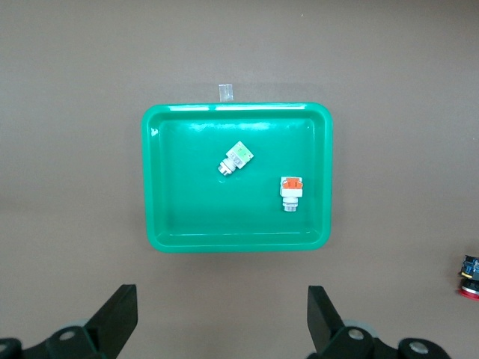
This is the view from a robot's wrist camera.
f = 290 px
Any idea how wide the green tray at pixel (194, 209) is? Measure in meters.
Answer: roughly 0.328 m
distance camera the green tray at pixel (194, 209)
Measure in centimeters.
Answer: roughly 54.3 cm
